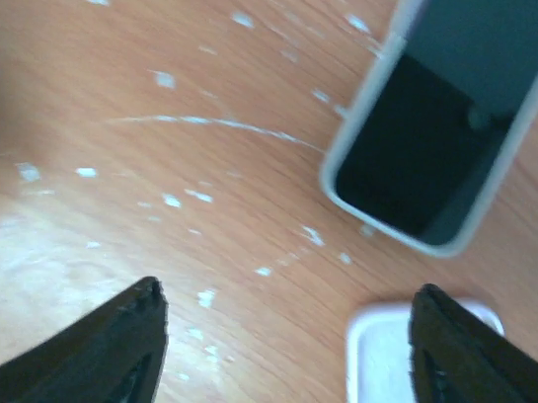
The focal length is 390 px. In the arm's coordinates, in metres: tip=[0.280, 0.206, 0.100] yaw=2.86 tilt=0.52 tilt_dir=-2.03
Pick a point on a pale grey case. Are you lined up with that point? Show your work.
Pale grey case: pixel (453, 95)
Going straight down, the gripper lands at: (272, 236)
Error right in the image: about 0.084 m
Error up in the image: about 0.067 m
Image right, in the arm's axes = (cos(yaw), sin(yaw)) = (cos(2.86), sin(2.86)) = (-0.961, 0.278)
Image up, in the arm's axes = (-sin(yaw), cos(yaw)) = (-0.278, -0.961)
Move = error right * image right + error up * image up = 0.084 * (-0.961, 0.278) + 0.067 * (-0.278, -0.961) = (-0.099, -0.041) m
New position = tip + move = (0.280, 0.206) + (-0.099, -0.041) = (0.181, 0.165) m
Length of the move = sqrt((-0.099)^2 + (-0.041)^2) = 0.107 m
Lined up (within 0.02 m)? 0.107 >= 0.02, so no
